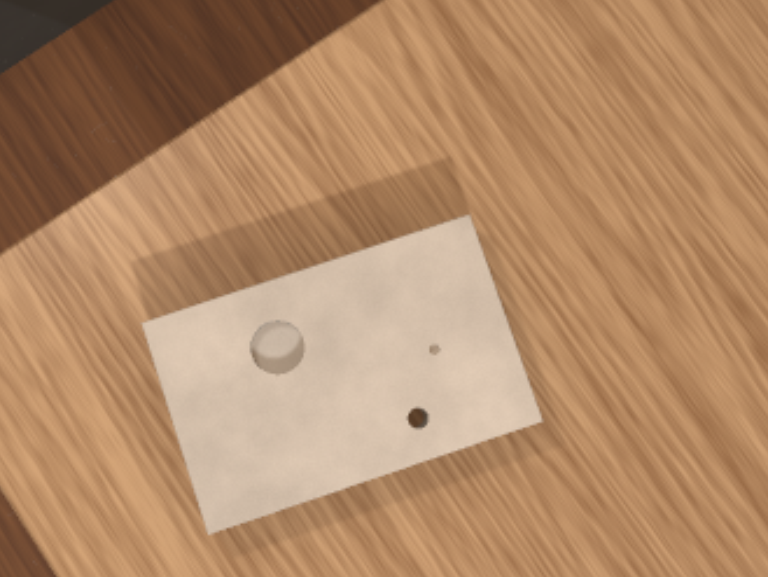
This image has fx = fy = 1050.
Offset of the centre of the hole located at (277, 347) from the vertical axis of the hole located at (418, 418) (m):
0.081 meters
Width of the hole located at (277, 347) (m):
0.028 meters
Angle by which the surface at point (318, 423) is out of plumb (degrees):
90°
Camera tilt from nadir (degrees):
7°
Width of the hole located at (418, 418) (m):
0.011 meters
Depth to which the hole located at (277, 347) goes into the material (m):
0.007 meters
